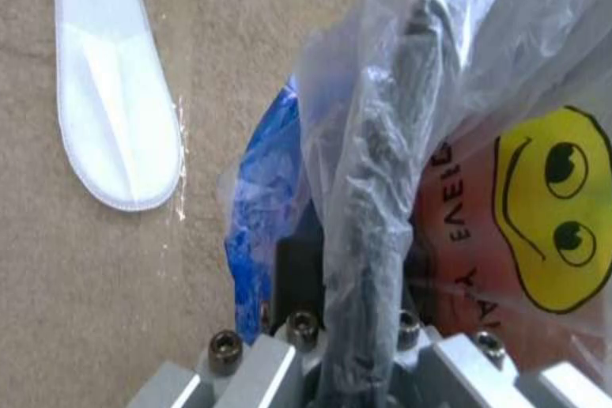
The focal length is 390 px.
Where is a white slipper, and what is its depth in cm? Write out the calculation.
Position in the image: (114, 97)
Edges: (56, 86), (161, 66)
Span in the image = √((161 - 56)² + (86 - 66)²) = 107 px
Real span ≈ 10.3 cm
Depth = focal length × real span / span in the image = 390 × 10.3 / 107 = 37.5 cm
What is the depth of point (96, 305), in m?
0.321
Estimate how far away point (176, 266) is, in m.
0.368
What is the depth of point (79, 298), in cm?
31.6
